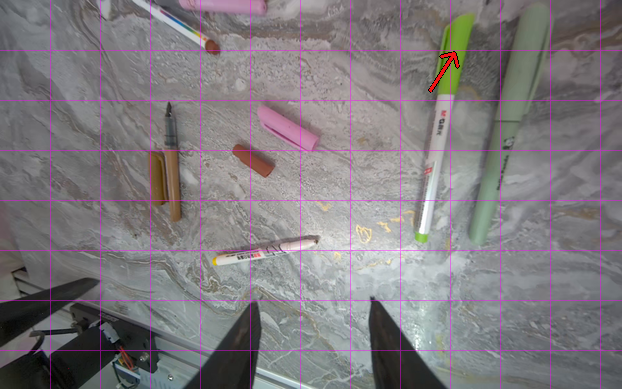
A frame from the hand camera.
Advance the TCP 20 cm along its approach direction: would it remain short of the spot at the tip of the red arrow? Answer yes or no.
No
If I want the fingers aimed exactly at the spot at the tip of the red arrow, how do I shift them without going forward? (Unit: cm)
9.0 right / 9.7 up
